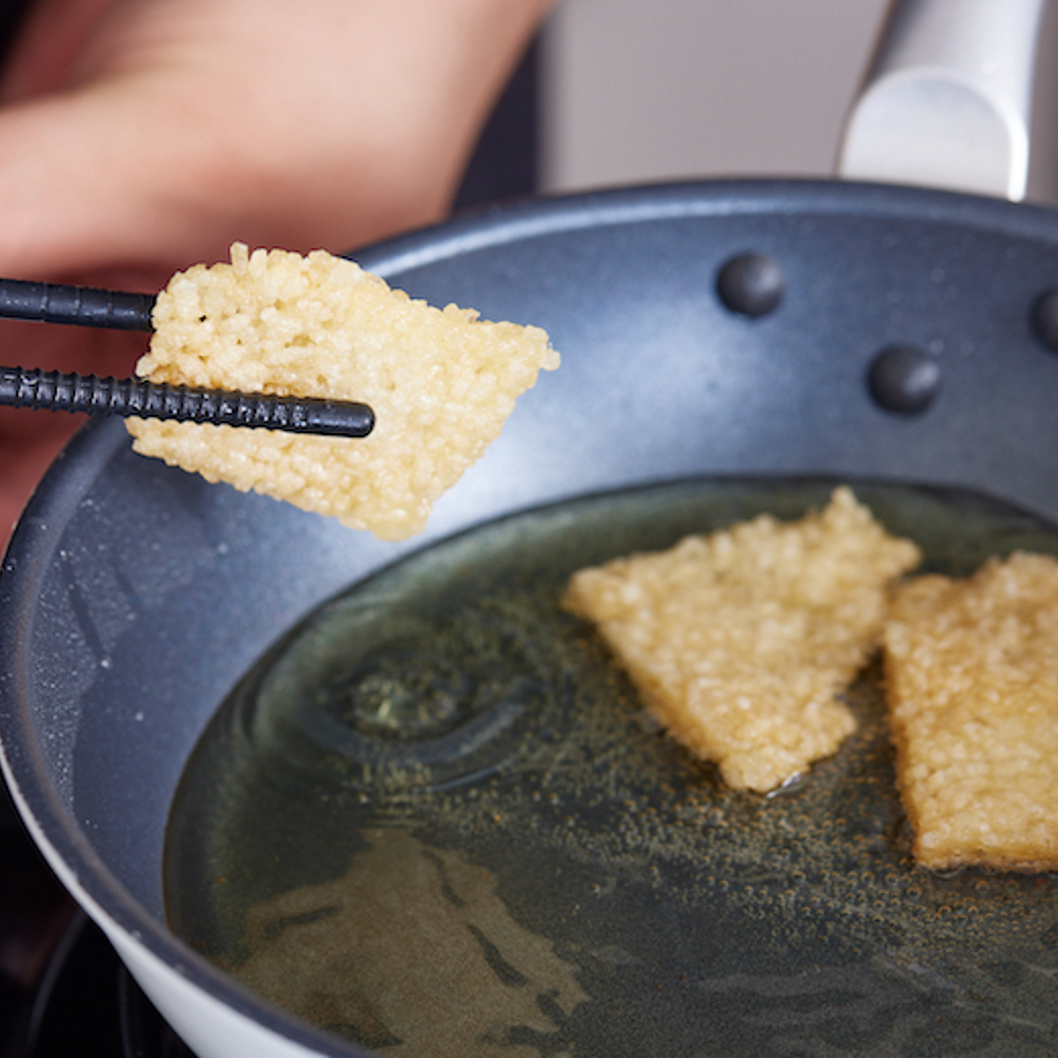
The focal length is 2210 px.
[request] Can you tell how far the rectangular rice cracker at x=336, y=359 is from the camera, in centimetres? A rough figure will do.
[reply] 31 cm
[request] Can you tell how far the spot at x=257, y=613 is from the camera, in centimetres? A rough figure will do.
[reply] 37 cm
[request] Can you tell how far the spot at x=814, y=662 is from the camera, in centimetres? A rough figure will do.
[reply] 36 cm
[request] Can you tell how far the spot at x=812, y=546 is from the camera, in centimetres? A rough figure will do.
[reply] 38 cm
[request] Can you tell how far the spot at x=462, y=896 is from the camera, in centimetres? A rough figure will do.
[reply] 33 cm
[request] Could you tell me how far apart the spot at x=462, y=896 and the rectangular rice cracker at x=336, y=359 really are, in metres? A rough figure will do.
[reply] 0.08 m
